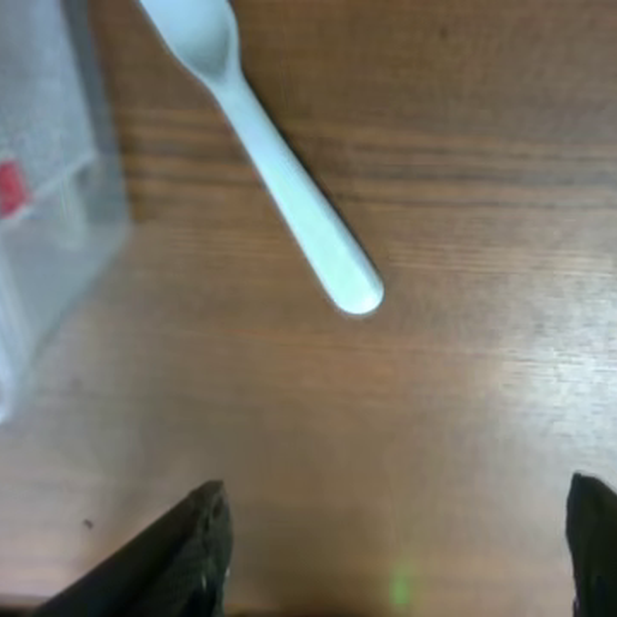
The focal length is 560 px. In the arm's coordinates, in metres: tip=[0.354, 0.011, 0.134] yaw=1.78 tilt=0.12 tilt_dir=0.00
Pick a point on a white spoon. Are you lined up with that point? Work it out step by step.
White spoon: pixel (215, 45)
Spot straight below the gripper: (395, 208)
Gap right in the picture ~ -0.059 m
Gap up in the picture ~ 0.059 m
Picture right, in the arm's axes = (cos(yaw), sin(yaw)) = (cos(1.78), sin(1.78)) = (-0.208, 0.978)
Picture up, in the arm's axes = (-sin(yaw), cos(yaw)) = (-0.978, -0.208)
Move = gap right * picture right + gap up * picture up = -0.059 * (-0.208, 0.978) + 0.059 * (-0.978, -0.208) = (-0.045, -0.070) m
New position = tip + move = (0.354, 0.011) + (-0.045, -0.070) = (0.309, -0.059) m
Length of the move = sqrt((-0.045)**2 + (-0.070)**2) = 0.083 m
Lined up (within 0.02 m)? 0.083 >= 0.02, so no
